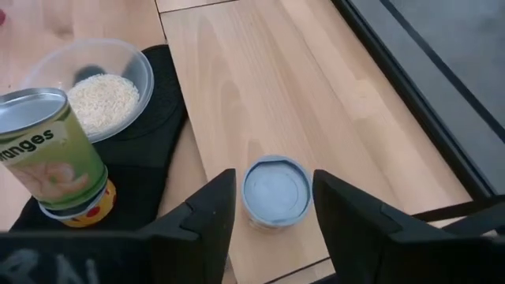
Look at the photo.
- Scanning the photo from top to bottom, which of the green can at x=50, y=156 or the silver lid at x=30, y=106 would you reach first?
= the silver lid
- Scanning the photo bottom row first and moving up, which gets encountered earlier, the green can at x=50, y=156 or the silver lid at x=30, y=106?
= the green can
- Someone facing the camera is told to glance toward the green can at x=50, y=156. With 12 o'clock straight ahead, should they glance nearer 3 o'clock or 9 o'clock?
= 3 o'clock
